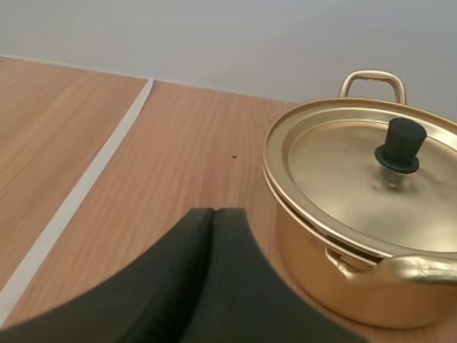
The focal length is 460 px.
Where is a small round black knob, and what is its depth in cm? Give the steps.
Location: (404, 140)
Edge pixels: (391, 169), (415, 122)
Apparent span = sqrt((415 - 391)**2 + (169 - 122)**2) = 53 px
Actual span ~ 3.2 cm
Distance from the camera = focal length * actual span / apparent span = 460 * 3.2 / 53 = 27.8 cm
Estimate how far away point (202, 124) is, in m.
0.440
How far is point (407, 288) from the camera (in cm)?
22.8
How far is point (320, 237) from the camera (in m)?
0.233
